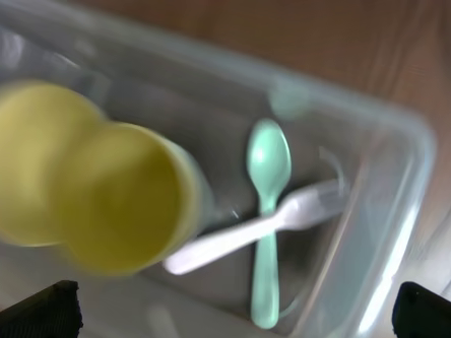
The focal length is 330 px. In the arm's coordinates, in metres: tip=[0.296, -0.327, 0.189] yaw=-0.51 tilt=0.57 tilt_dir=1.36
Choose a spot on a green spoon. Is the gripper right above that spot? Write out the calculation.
Green spoon: at (268, 153)
Where the gripper would land: (270, 242)
Gap right in the image ~ -0.003 m
Gap up in the image ~ 0.074 m
Image right, in the arm's axes = (cos(yaw), sin(yaw)) = (cos(-0.51), sin(-0.51)) = (0.873, -0.488)
Image up, in the arm's axes = (-sin(yaw), cos(yaw)) = (0.488, 0.873)
Move = gap right * image right + gap up * image up = -0.003 * (0.873, -0.488) + 0.074 * (0.488, 0.873) = (0.033, 0.066) m
Goal = tip + move = (0.296, -0.327) + (0.033, 0.066) = (0.329, -0.261) m
Length of the move = sqrt(0.033**2 + 0.066**2) = 0.074 m
Lined up (within 0.02 m)? 0.074 >= 0.02, so no
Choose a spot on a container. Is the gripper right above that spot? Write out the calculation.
Container: at (170, 84)
Where the gripper would land: (270, 242)
Gap right in the image ~ -0.094 m
Gap up in the image ~ 0.142 m
Image right, in the arm's axes = (cos(yaw), sin(yaw)) = (cos(-0.51), sin(-0.51)) = (0.873, -0.488)
Image up, in the arm's axes = (-sin(yaw), cos(yaw)) = (0.488, 0.873)
Move = gap right * image right + gap up * image up = -0.094 * (0.873, -0.488) + 0.142 * (0.488, 0.873) = (-0.013, 0.170) m
Goal = tip + move = (0.296, -0.327) + (-0.013, 0.170) = (0.283, -0.157) m
Length of the move = sqrt((-0.013)**2 + 0.170**2) = 0.170 m
Lined up (within 0.02 m)? 0.170 >= 0.02, so no
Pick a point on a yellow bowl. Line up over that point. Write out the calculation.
Yellow bowl: at (31, 118)
Where the gripper would land: (270, 242)
Gap right in the image ~ -0.189 m
Gap up in the image ~ 0.098 m
Image right, in the arm's axes = (cos(yaw), sin(yaw)) = (cos(-0.51), sin(-0.51)) = (0.873, -0.488)
Image up, in the arm's axes = (-sin(yaw), cos(yaw)) = (0.488, 0.873)
Move = gap right * image right + gap up * image up = -0.189 * (0.873, -0.488) + 0.098 * (0.488, 0.873) = (-0.117, 0.178) m
Goal = tip + move = (0.296, -0.327) + (-0.117, 0.178) = (0.179, -0.149) m
Length of the move = sqrt((-0.117)**2 + 0.178**2) = 0.213 m
Already lined up (within 0.02 m)? 0.213 >= 0.02, so no
